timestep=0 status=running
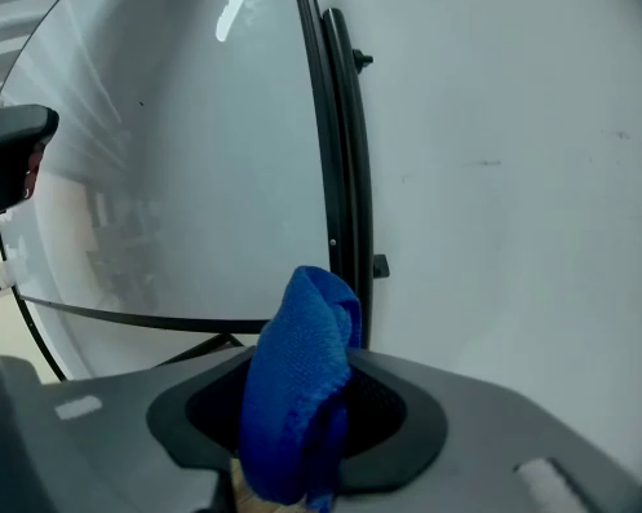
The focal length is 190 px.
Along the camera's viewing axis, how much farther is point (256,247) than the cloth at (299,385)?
11.5 cm.

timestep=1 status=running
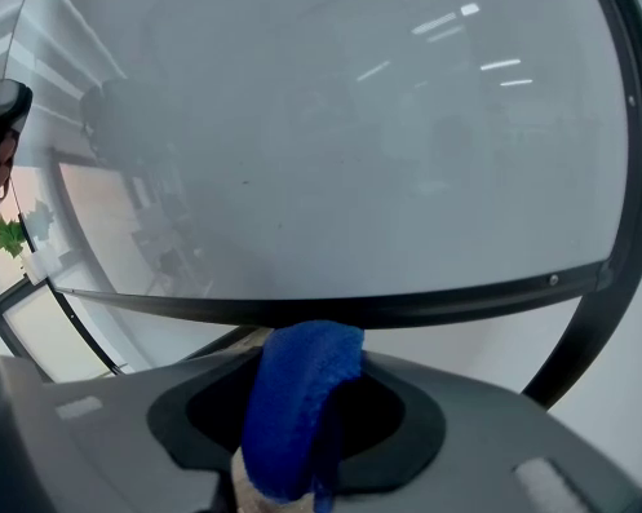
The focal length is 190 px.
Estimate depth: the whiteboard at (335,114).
6.0 cm.

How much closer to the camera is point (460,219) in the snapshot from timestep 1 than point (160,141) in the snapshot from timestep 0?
8.0 cm.

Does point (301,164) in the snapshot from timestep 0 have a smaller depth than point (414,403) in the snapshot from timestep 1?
No.

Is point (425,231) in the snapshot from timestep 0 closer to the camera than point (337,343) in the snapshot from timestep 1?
No.

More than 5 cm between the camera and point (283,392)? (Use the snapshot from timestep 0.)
Yes.

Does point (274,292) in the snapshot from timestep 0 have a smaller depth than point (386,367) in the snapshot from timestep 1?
No.

